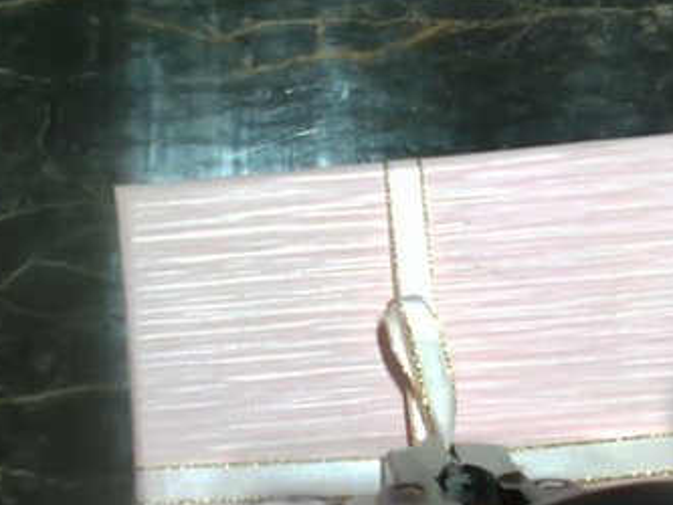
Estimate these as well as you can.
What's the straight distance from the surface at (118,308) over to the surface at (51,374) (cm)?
3.5cm
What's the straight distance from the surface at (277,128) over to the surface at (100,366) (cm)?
10.8cm
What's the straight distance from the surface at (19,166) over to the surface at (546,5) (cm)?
20.5cm
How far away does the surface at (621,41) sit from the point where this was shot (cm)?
34.8cm
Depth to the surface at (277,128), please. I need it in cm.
33.8cm
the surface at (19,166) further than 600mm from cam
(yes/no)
no
